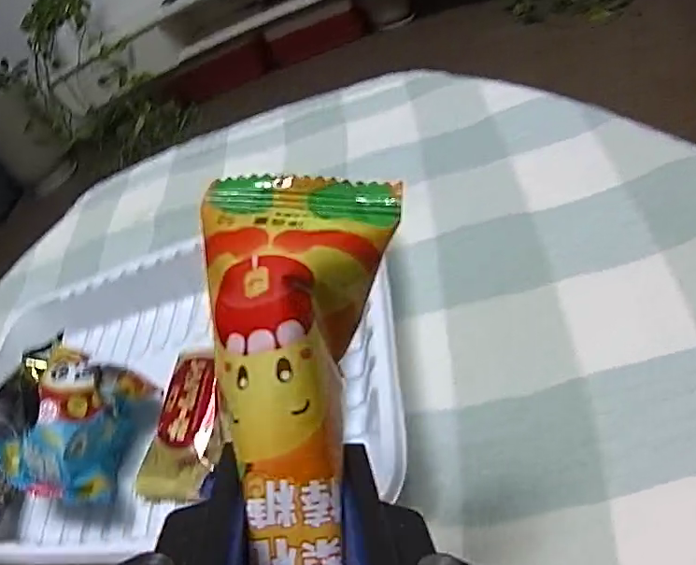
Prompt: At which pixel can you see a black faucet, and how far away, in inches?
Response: I'd need a view that shows the black faucet, and this one doesn't.

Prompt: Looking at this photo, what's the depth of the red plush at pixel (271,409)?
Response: This image doesn't seem to have a red plush in it.

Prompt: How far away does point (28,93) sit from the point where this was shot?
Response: I'd estimate 76.1 inches.

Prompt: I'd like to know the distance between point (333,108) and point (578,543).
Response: 14.7 inches

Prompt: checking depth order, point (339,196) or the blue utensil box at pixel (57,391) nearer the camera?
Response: I don't see any blue utensil box in this image.

